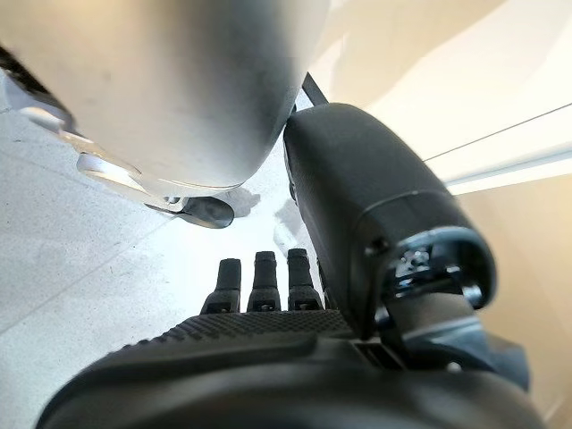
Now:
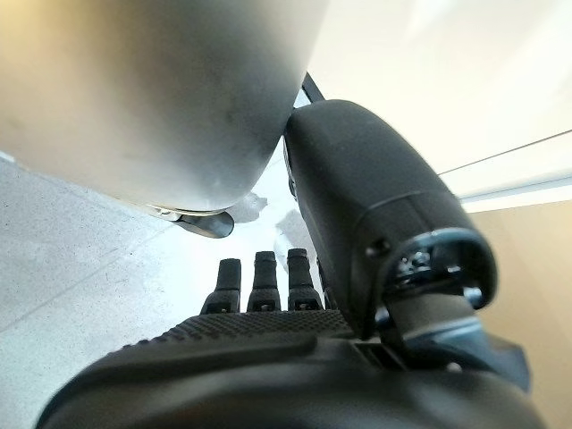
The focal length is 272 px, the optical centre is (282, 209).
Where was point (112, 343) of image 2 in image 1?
[120, 334]
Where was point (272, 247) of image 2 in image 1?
[271, 238]
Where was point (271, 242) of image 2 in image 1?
[271, 232]
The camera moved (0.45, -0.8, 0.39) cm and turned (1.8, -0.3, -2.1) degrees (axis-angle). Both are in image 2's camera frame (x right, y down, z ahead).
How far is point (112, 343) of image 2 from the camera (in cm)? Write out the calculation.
In image 1: (120, 334)
Lens distortion: small
Corrected for the turn = (120, 334) rotated by (-1.8, 0.3, 2.1) degrees = (115, 338)
Parallax in y = 338 - 343 = -5 px, too small to triangulate
Estimated depth ≈ 56.6 cm
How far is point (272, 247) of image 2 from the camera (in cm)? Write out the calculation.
In image 1: (271, 238)
Lens distortion: small
Corrected for the turn = (271, 238) rotated by (-1.8, 0.3, 2.1) degrees = (271, 246)
Parallax in x = 271 - 272 = -1 px, too small to triangulate
Estimated depth ≈ 72.2 cm
